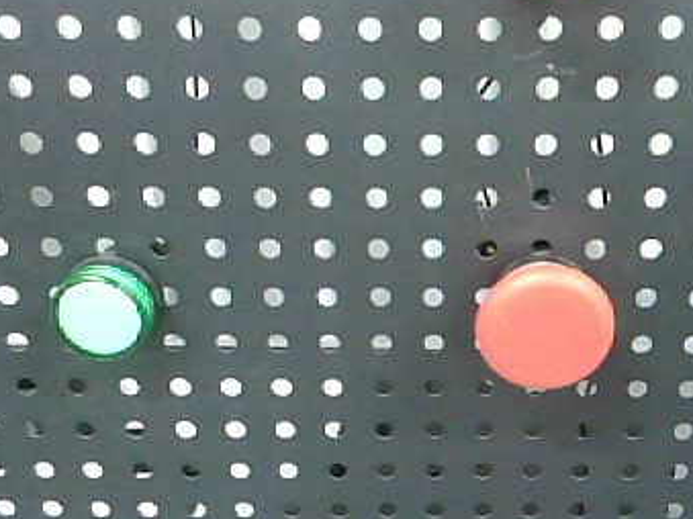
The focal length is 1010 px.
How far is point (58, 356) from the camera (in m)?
0.310
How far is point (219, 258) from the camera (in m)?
0.294
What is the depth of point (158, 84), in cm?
27.2
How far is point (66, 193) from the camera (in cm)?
28.6
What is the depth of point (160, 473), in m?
0.328
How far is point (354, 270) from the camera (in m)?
0.297
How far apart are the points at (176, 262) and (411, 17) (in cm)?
9.9
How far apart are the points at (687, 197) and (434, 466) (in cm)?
11.7
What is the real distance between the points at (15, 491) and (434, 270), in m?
0.162
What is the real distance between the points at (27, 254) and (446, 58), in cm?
13.6
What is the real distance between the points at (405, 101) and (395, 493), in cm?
13.0
